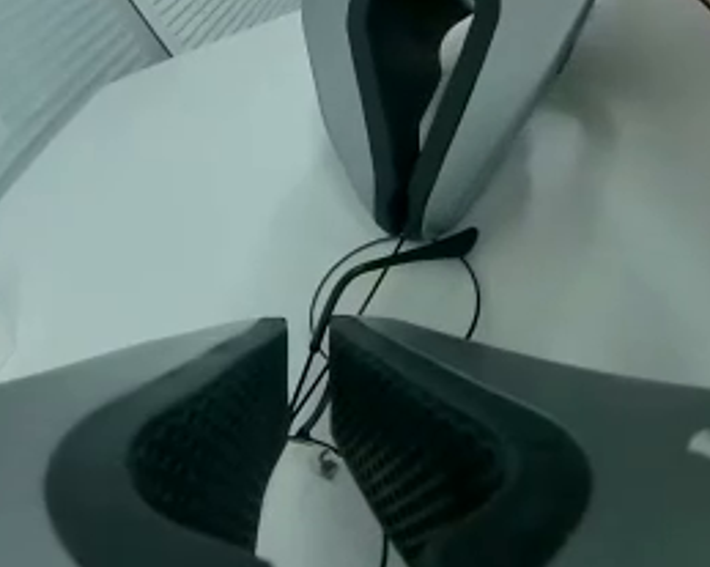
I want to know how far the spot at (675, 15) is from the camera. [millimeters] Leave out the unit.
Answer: 151
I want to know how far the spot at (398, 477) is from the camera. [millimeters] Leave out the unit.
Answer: 93
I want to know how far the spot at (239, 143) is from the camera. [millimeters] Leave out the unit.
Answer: 232
